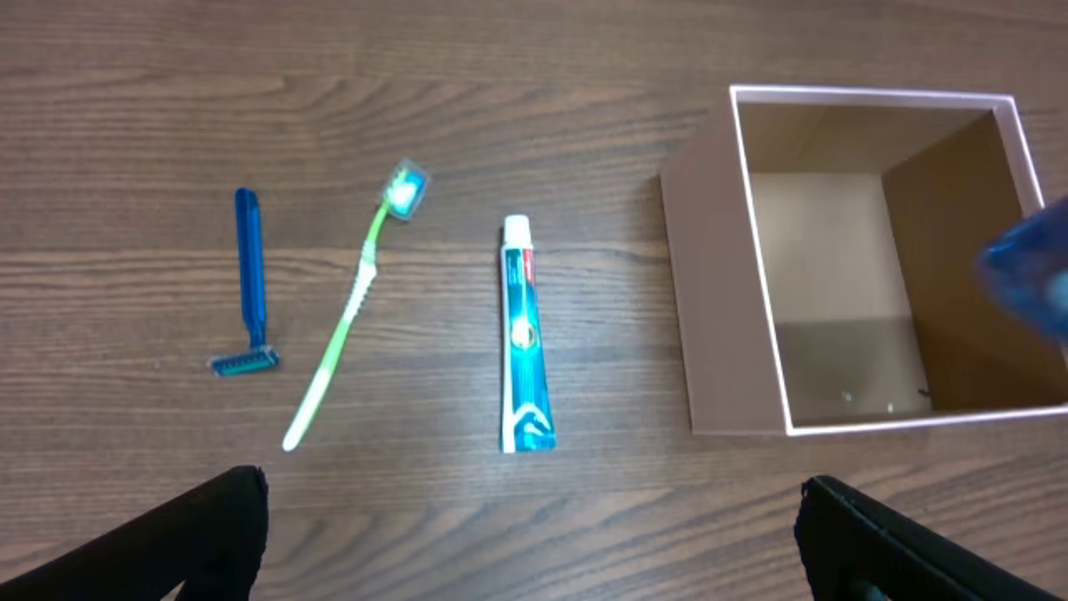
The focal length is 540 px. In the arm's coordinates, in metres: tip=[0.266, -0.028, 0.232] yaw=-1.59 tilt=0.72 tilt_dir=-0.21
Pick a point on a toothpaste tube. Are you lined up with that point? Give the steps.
Toothpaste tube: pixel (528, 431)
Spot straight below the gripper: (467, 453)
Offset right in the picture ≈ 0.035 m
Offset up in the picture ≈ 0.013 m
Picture right, in the arm's axes = (cos(yaw), sin(yaw)) = (cos(-1.59), sin(-1.59)) = (-0.019, -1.000)
Picture up, in the arm's axes = (-sin(yaw), cos(yaw)) = (1.000, -0.019)
Move = offset right × picture right + offset up × picture up = 0.035 × (-0.019, -1.000) + 0.013 × (1.000, -0.019) = (0.012, -0.035) m
Target = tip + move = (0.266, -0.028) + (0.012, -0.035) = (0.278, -0.063) m
Distance to move = √(0.012² + (-0.035)²) = 0.037 m
Lined up (within 0.02 m)? 0.037 ≥ 0.02, so no
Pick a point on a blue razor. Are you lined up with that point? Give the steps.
Blue razor: pixel (261, 359)
Spot straight below the gripper: (467, 453)
Offset right in the picture ≈ -0.120 m
Offset up in the picture ≈ 0.052 m
Picture right, in the arm's axes = (cos(yaw), sin(yaw)) = (cos(-1.59), sin(-1.59)) = (-0.019, -1.000)
Picture up, in the arm's axes = (-sin(yaw), cos(yaw)) = (1.000, -0.019)
Move = offset right × picture right + offset up × picture up = -0.120 × (-0.019, -1.000) + 0.052 × (1.000, -0.019) = (0.054, 0.119) m
Target = tip + move = (0.266, -0.028) + (0.054, 0.119) = (0.320, 0.091) m
Distance to move = √(0.054² + 0.119²) = 0.131 m
Lined up (within 0.02 m)? 0.131 ≥ 0.02, so no
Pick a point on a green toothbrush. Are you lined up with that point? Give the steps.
Green toothbrush: pixel (406, 189)
Spot straight below the gripper: (467, 453)
Offset right in the picture ≈ -0.045 m
Offset up in the picture ≈ 0.161 m
Picture right, in the arm's axes = (cos(yaw), sin(yaw)) = (cos(-1.59), sin(-1.59)) = (-0.019, -1.000)
Picture up, in the arm's axes = (-sin(yaw), cos(yaw)) = (1.000, -0.019)
Move = offset right × picture right + offset up × picture up = -0.045 × (-0.019, -1.000) + 0.161 × (1.000, -0.019) = (0.162, 0.042) m
Target = tip + move = (0.266, -0.028) + (0.162, 0.042) = (0.428, 0.014) m
Distance to move = √(0.162² + 0.042²) = 0.167 m
Lined up (within 0.02 m)? 0.167 ≥ 0.02, so no
